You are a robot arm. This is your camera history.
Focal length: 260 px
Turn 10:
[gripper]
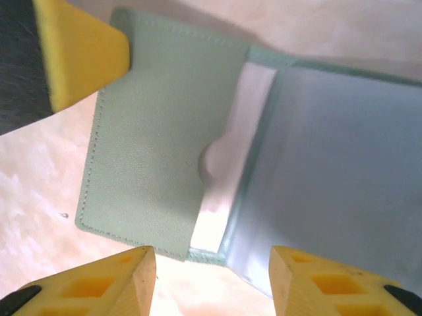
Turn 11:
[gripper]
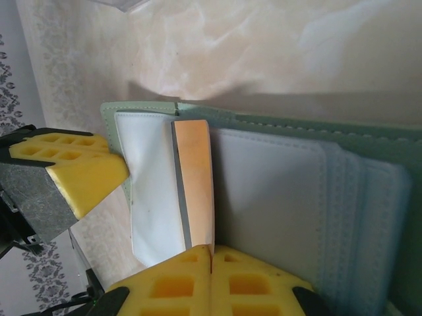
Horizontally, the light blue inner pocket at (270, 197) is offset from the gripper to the right.
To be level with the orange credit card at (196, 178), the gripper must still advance 2 cm.
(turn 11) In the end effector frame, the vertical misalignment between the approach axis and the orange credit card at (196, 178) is 2 cm up.
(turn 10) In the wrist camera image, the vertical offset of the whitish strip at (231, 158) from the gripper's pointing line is 2 cm up.
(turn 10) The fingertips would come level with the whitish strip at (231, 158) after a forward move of 4 cm.
